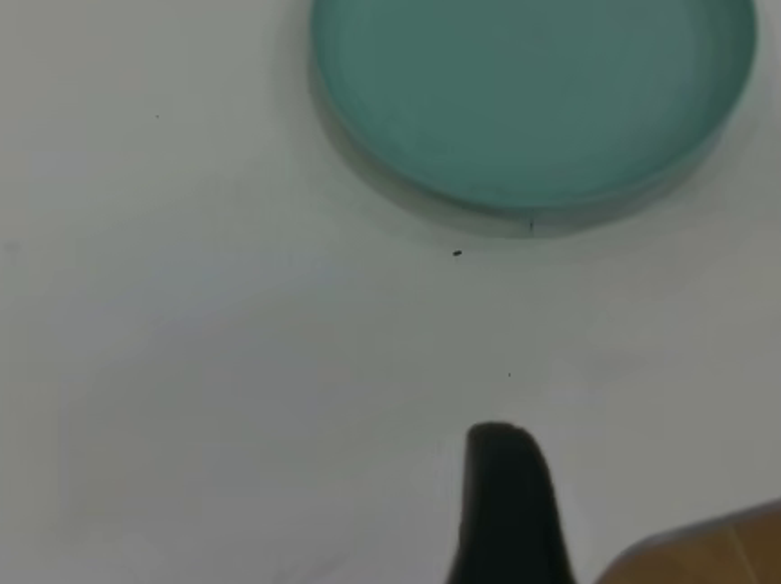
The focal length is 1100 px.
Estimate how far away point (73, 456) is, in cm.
45.2
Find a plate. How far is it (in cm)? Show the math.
Location: (532, 31)
Edge pixels: (311, 35), (756, 35)
Size in the image = 756 - 311 = 445 px
Real size ≈ 19.9 cm
Depth = focal length × real size / size in the image = 1100 × 19.9 / 445 = 49.2 cm
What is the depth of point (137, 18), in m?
0.551
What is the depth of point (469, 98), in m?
0.508
